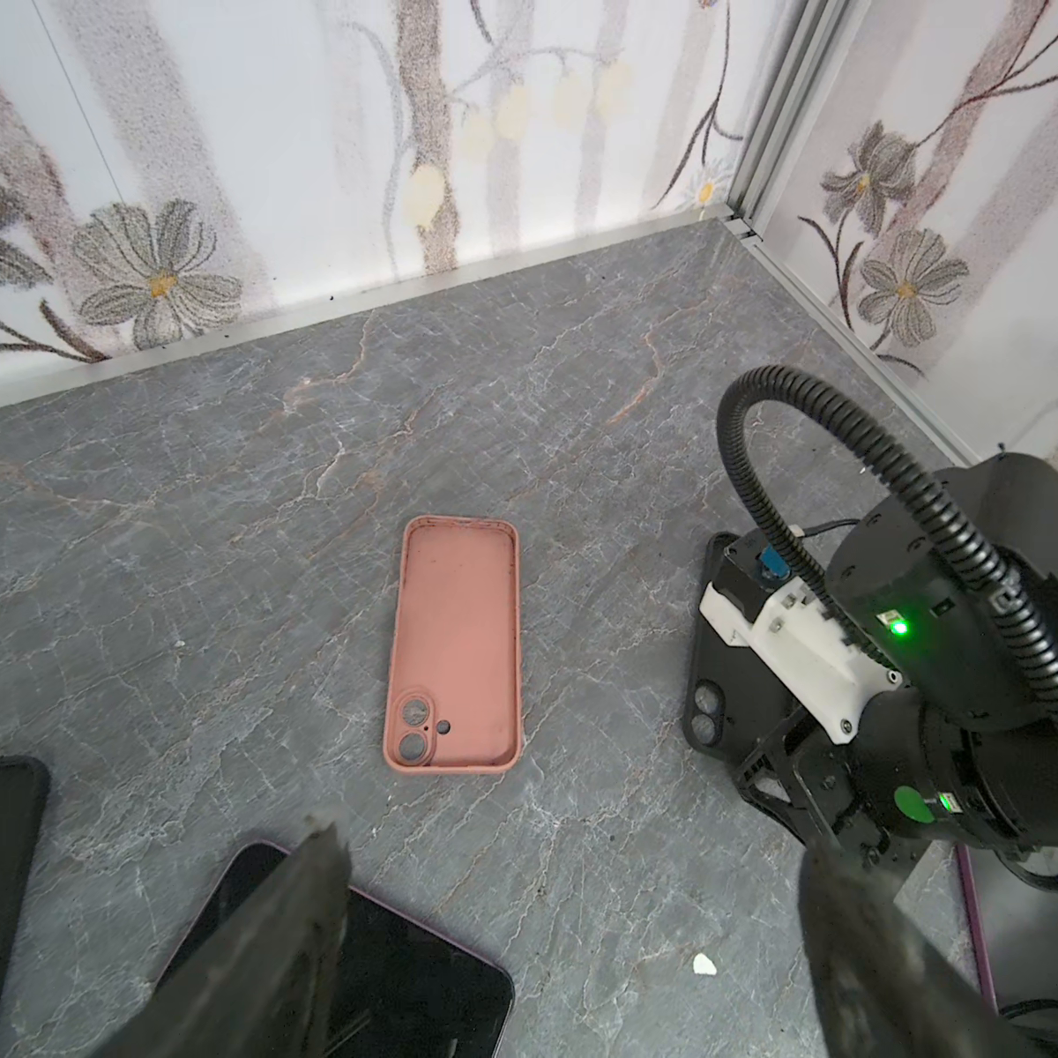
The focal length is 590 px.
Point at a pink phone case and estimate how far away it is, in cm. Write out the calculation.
Pixel: (451, 718)
Opposite edges: (452, 517), (452, 772)
Size in the image = 772 - 517 = 255 px
True size ≈ 14.9 cm
Depth = focal length · true size / size in the image = 590 · 14.9 / 255 = 34.5 cm
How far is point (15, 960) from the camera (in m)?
0.26
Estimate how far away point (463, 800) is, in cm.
31.8
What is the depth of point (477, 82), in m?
0.45
